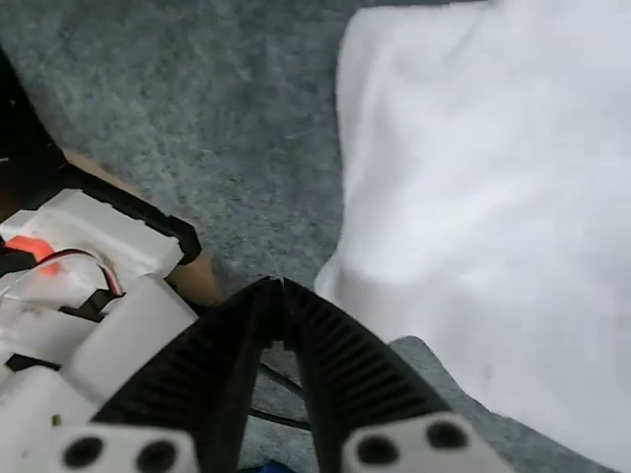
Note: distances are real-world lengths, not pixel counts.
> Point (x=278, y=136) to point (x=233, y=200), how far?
Approximately 3.4 centimetres.
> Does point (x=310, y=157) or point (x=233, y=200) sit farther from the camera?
Point (x=233, y=200).
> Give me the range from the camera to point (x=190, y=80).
Approximately 13.8 centimetres.
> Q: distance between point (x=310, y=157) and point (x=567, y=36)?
Approximately 7.4 centimetres.
